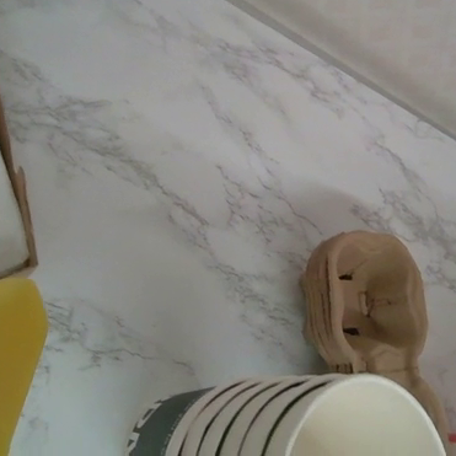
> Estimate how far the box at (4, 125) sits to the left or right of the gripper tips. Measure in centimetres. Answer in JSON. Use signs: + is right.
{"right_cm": -18.3}
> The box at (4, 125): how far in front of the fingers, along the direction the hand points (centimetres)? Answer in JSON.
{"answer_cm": 21.1}
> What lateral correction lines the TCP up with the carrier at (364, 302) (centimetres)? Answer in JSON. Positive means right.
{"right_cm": 7.2}
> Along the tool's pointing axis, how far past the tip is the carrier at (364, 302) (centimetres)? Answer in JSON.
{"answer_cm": 24.0}
